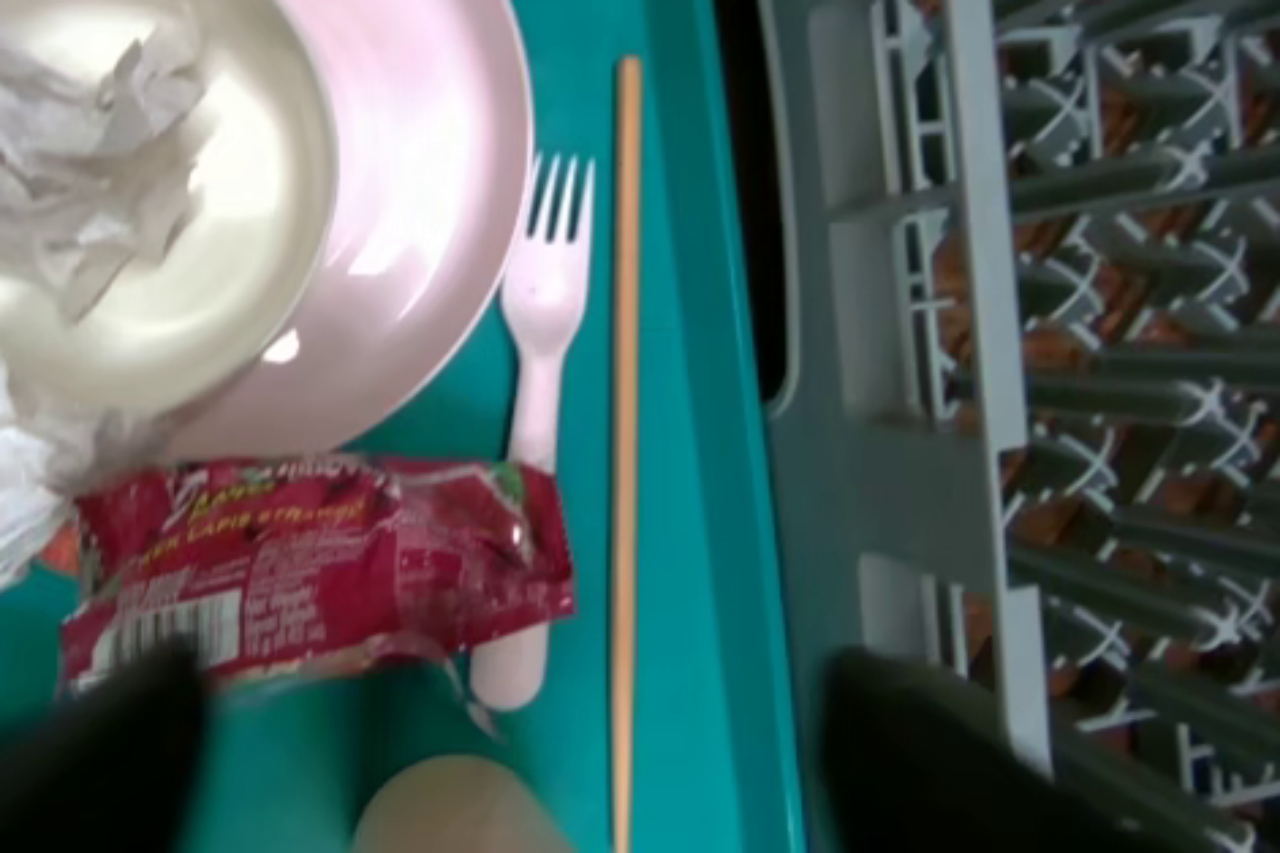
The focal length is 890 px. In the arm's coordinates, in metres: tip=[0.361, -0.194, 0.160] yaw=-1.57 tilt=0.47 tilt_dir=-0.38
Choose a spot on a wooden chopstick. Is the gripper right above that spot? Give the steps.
Wooden chopstick: at (631, 63)
Going straight down, the gripper lands at: (419, 502)
Gap right in the image: about 0.064 m
Gap up in the image: about 0.119 m
Image right, in the arm's axes = (cos(yaw), sin(yaw)) = (cos(-1.57), sin(-1.57)) = (0.001, -1.000)
Image up, in the arm's axes = (-sin(yaw), cos(yaw)) = (1.000, 0.001)
Move = gap right * image right + gap up * image up = 0.064 * (0.001, -1.000) + 0.119 * (1.000, 0.001) = (0.119, -0.064) m
Goal = tip + move = (0.361, -0.194) + (0.119, -0.064) = (0.480, -0.258) m
Distance to move = sqrt(0.119^2 + (-0.064)^2) = 0.135 m
Lined up (within 0.02 m)? 0.135 >= 0.02, so no
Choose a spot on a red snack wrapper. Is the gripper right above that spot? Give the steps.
Red snack wrapper: at (335, 563)
Going straight down, the gripper lands at: (419, 502)
Gap right in the image: about -0.019 m
Gap up in the image: about -0.011 m
Image right, in the arm's axes = (cos(yaw), sin(yaw)) = (cos(-1.57), sin(-1.57)) = (0.001, -1.000)
Image up, in the arm's axes = (-sin(yaw), cos(yaw)) = (1.000, 0.001)
Move = gap right * image right + gap up * image up = -0.019 * (0.001, -1.000) + (-0.011) * (1.000, 0.001) = (-0.011, 0.019) m
Goal = tip + move = (0.361, -0.194) + (-0.011, 0.019) = (0.350, -0.175) m
Distance to move = sqrt((-0.011)^2 + 0.019^2) = 0.022 m
Lined up (within 0.02 m)? 0.022 >= 0.02, so no
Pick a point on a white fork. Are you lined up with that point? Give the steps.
White fork: at (547, 281)
Going straight down, the gripper lands at: (419, 502)
Gap right in the image: about 0.040 m
Gap up in the image: about 0.055 m
Image right, in the arm's axes = (cos(yaw), sin(yaw)) = (cos(-1.57), sin(-1.57)) = (0.001, -1.000)
Image up, in the arm's axes = (-sin(yaw), cos(yaw)) = (1.000, 0.001)
Move = gap right * image right + gap up * image up = 0.040 * (0.001, -1.000) + 0.055 * (1.000, 0.001) = (0.055, -0.040) m
Goal = tip + move = (0.361, -0.194) + (0.055, -0.040) = (0.416, -0.234) m
Distance to move = sqrt(0.055^2 + (-0.040)^2) = 0.068 m
Lined up (within 0.02 m)? 0.068 >= 0.02, so no
